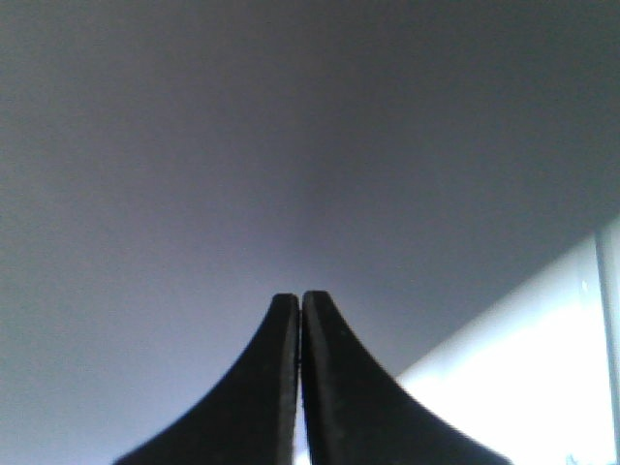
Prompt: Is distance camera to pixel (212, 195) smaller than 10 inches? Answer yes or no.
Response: yes

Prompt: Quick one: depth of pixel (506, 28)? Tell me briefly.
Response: It's about 5.1 inches away.

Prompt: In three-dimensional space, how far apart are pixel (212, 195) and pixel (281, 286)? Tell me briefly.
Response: About 1.6 inches.

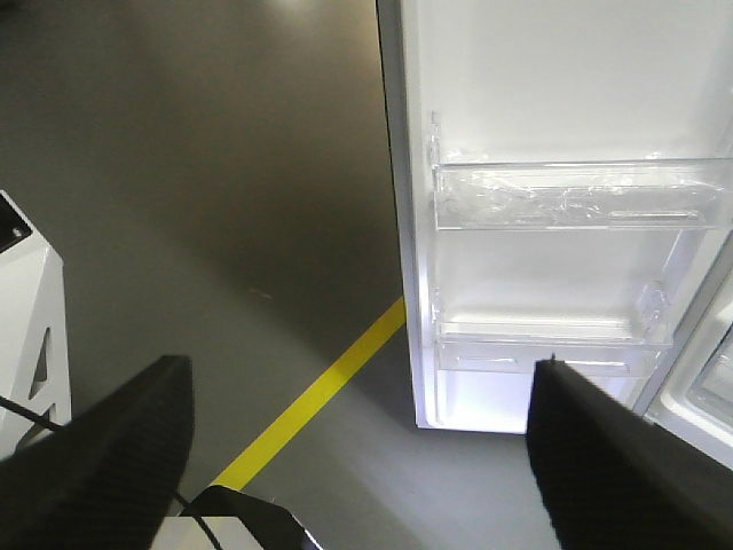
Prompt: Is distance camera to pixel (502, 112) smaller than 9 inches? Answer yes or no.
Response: no

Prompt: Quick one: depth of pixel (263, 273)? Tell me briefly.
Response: It's about 58.6 inches away.

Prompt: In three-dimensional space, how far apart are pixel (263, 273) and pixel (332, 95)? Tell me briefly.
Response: About 32.4 inches.

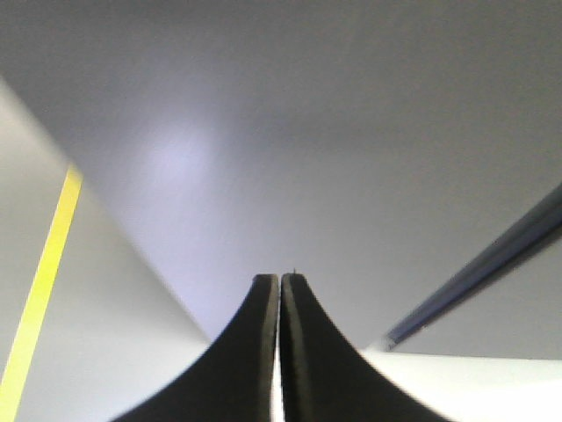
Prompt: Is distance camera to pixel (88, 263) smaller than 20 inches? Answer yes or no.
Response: no

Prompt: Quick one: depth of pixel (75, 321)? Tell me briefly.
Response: It's about 43.6 inches away.

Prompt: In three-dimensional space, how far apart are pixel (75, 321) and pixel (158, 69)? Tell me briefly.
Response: About 41.4 inches.

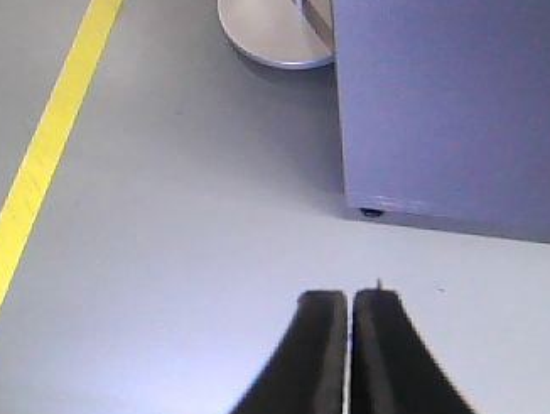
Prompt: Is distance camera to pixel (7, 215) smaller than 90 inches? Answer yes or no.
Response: yes

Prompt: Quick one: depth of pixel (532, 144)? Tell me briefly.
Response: It's about 36.5 inches away.

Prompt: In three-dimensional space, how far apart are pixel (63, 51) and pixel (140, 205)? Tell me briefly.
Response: About 13.3 inches.

